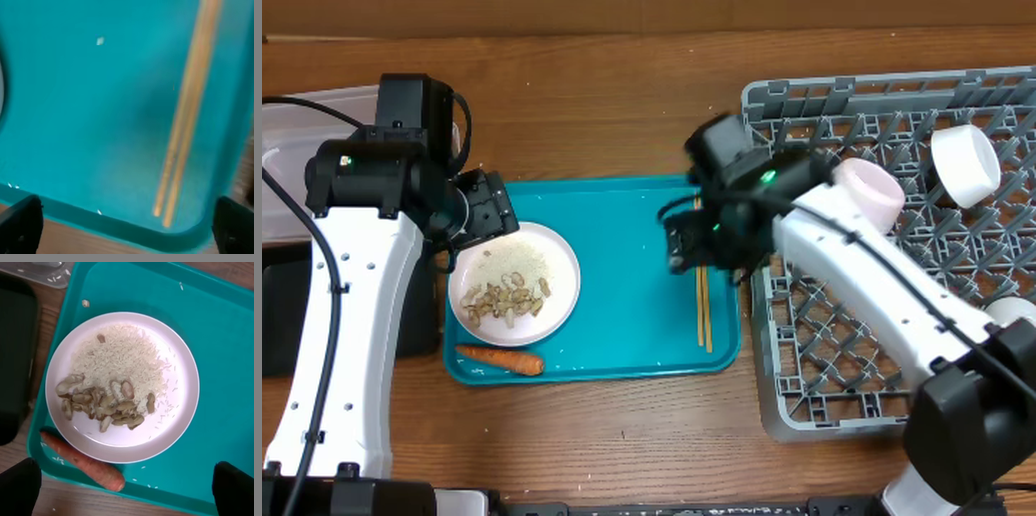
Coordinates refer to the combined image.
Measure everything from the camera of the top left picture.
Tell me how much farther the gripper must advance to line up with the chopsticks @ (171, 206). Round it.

about 4 inches

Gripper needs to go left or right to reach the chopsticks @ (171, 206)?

right

